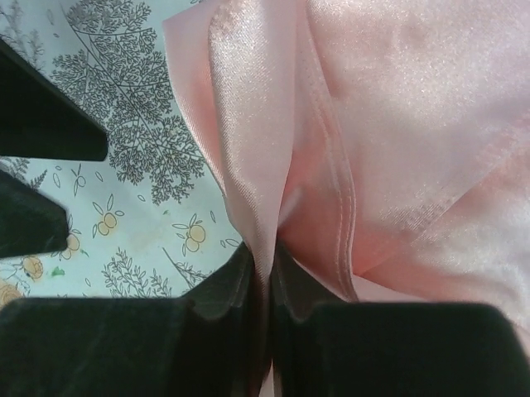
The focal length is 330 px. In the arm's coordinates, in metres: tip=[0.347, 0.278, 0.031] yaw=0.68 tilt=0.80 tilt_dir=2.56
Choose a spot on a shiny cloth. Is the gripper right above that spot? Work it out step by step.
Shiny cloth: pixel (358, 126)
Spot straight below the gripper: (272, 236)
Offset right in the image ≈ 0.041 m
Offset up in the image ≈ 0.053 m
Image right, in the arm's axes = (cos(yaw), sin(yaw)) = (cos(0.68), sin(0.68)) = (0.778, 0.629)
Image up, in the arm's axes = (-sin(yaw), cos(yaw)) = (-0.629, 0.778)
Move = offset right × image right + offset up × image up = 0.041 × (0.778, 0.629) + 0.053 × (-0.629, 0.778) = (-0.001, 0.067) m
New position = tip + move = (0.347, 0.278) + (-0.001, 0.067) = (0.346, 0.345) m
Length of the move = √((-0.001)² + 0.067²) = 0.067 m
Lined up (within 0.02 m)? 0.067 ≥ 0.02, so no
